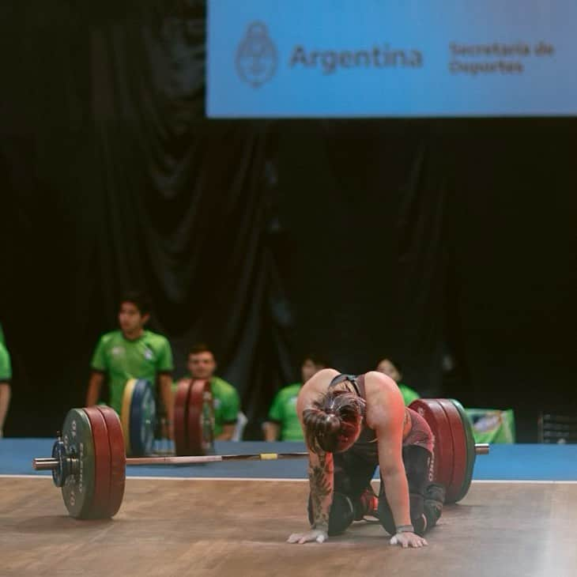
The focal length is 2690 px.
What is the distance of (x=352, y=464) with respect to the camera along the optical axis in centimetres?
1097

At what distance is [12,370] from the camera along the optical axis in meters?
19.7

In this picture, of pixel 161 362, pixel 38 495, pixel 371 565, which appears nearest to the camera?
pixel 371 565

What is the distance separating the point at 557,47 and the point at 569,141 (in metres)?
1.04

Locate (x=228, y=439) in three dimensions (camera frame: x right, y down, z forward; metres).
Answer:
(-0.40, 1.01, 17.98)

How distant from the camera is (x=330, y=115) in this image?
18.2m

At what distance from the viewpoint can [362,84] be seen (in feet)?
59.1

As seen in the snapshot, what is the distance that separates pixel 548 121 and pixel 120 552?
29.3 ft

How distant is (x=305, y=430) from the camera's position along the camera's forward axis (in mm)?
9961

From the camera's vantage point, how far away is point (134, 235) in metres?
19.3

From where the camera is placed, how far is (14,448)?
17219 millimetres

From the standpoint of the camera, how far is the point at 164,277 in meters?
19.3

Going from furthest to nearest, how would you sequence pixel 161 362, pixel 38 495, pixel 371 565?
pixel 161 362 > pixel 38 495 > pixel 371 565

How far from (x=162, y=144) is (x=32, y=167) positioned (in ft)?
3.34

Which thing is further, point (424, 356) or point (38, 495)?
point (424, 356)

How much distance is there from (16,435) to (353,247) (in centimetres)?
288

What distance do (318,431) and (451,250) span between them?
9061mm

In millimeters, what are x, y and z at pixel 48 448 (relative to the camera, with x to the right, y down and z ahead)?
(-1527, 1019, 17109)

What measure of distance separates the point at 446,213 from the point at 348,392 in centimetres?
876

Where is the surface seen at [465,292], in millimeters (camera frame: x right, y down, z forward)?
(1238, 30, 18750)

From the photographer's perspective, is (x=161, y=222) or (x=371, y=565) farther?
(x=161, y=222)

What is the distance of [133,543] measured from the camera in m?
10.6
